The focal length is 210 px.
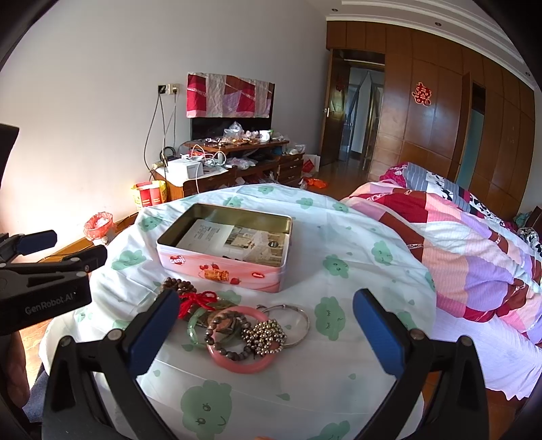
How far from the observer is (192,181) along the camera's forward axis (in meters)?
1.197

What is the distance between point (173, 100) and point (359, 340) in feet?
5.685

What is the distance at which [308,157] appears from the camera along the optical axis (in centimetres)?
272.9

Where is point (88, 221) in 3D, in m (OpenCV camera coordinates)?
(-1.195, -0.060, 1.025)

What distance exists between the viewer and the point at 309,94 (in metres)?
2.363

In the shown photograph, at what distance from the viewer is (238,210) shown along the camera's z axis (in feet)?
1.313

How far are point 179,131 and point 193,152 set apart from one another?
0.748 feet

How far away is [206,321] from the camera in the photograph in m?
0.207

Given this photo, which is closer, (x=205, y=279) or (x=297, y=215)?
(x=205, y=279)

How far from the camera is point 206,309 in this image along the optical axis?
0.706ft

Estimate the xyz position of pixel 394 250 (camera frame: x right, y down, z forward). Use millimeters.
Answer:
(273, 42, 373)

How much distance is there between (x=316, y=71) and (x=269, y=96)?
1.330 meters

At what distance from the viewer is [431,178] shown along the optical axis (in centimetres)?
127.6

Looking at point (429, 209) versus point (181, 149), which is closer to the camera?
point (429, 209)

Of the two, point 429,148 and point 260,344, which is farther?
point 429,148

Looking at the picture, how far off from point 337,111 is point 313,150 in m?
0.980

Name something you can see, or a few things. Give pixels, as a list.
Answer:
- red knotted cord [196,300]
- patchwork quilt [474,257]
- dark bead bracelet [225,333]
- silver bangle [298,322]
- pink bangle [239,367]
- brown wooden bead bracelet [180,286]

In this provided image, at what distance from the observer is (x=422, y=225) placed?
606 millimetres
